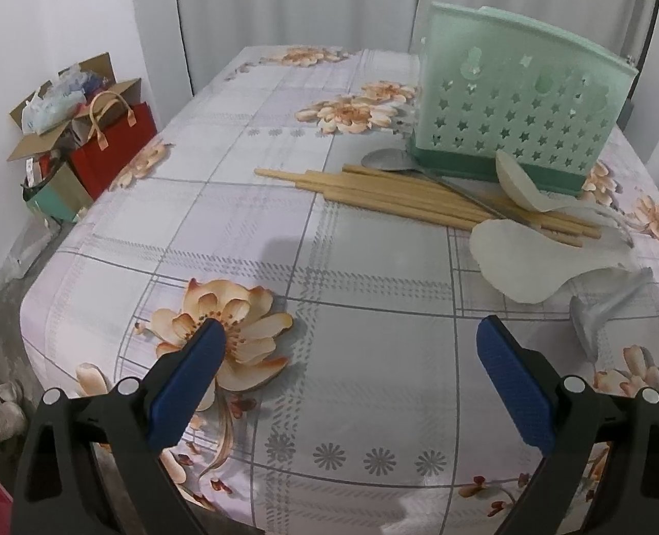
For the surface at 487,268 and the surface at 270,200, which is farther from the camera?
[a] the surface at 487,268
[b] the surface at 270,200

b

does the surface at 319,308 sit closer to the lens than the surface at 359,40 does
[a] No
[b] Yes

b

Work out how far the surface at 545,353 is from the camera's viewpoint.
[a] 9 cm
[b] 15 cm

b

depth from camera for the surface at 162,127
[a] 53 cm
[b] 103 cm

b

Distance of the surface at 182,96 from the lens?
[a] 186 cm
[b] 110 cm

b

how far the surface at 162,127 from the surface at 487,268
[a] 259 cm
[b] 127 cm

b

